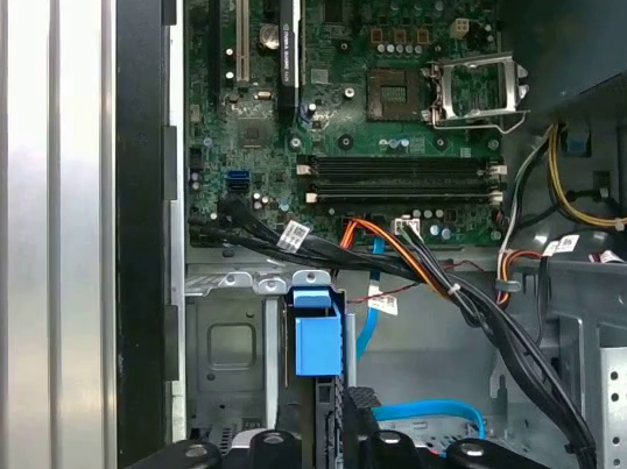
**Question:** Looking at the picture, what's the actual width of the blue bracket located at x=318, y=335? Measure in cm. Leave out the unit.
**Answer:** 2.1

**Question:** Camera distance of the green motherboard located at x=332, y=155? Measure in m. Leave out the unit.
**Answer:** 0.354

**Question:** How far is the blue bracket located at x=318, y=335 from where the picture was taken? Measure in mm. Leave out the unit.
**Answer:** 209

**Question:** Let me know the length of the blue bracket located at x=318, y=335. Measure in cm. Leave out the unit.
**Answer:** 3.9

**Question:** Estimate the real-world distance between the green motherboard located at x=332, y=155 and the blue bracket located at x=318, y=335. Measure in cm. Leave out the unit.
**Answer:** 18.0

